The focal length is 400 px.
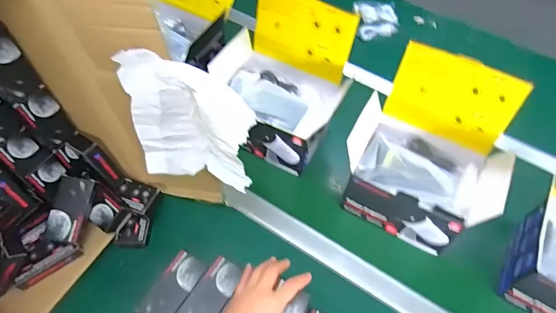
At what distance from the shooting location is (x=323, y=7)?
69.9 cm

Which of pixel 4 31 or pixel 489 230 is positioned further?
pixel 489 230

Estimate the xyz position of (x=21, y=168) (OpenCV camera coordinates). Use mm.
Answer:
(-403, 17, 645)

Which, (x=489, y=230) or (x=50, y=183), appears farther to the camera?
(x=489, y=230)

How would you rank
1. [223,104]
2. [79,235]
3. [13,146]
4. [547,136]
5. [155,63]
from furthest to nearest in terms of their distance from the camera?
1. [547,136]
2. [79,235]
3. [13,146]
4. [223,104]
5. [155,63]

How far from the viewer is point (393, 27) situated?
1.042 metres

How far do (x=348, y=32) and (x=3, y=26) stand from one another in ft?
1.694

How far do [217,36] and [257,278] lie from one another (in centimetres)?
54.7

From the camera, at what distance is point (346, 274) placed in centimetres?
81.8

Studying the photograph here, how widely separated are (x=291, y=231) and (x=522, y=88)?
481 mm

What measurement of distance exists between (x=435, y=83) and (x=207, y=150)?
40.0 cm

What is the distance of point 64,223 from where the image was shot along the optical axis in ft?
2.173

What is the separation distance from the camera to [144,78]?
488mm

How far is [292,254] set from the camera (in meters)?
0.986

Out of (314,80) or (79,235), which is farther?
(314,80)

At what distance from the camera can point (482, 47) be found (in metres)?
1.017

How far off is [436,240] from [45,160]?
0.681 m

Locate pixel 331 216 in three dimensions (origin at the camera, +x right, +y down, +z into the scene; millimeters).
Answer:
(129, 142, 959)

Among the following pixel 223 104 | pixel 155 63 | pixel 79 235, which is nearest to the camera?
pixel 155 63

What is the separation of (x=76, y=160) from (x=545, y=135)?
1178mm

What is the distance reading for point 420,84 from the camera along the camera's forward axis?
690 millimetres

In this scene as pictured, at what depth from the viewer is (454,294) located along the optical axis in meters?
0.893

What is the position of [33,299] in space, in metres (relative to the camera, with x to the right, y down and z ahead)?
(-0.400, 0.235, 0.681)
